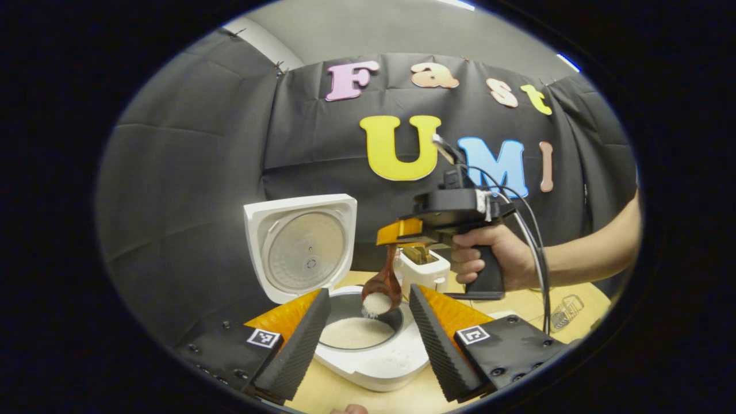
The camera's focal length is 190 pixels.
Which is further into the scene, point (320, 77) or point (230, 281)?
My answer is point (320, 77).
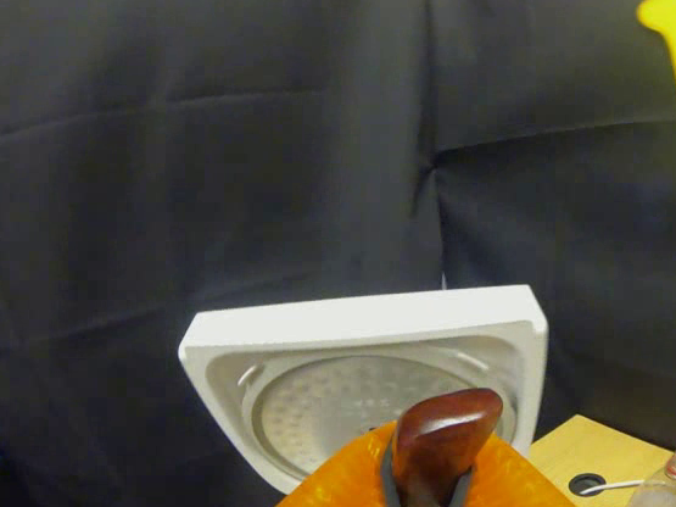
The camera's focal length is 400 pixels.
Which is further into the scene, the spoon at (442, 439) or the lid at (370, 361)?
My answer is the lid.
